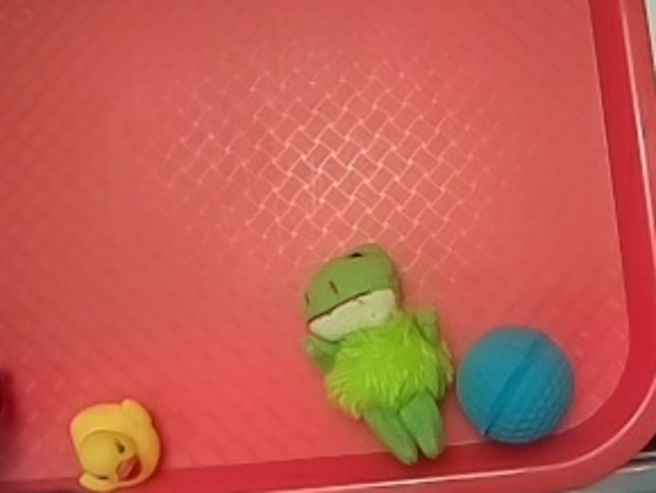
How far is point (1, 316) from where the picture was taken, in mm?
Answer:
305 mm, roughly.
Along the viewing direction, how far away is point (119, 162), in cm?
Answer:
About 30.6 cm from the camera.
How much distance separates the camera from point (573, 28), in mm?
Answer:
About 289 mm.
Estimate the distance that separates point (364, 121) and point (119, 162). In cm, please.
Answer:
Straight line: 9.9 cm.
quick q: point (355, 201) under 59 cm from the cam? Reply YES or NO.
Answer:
YES
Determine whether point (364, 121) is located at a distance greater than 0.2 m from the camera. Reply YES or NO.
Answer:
YES
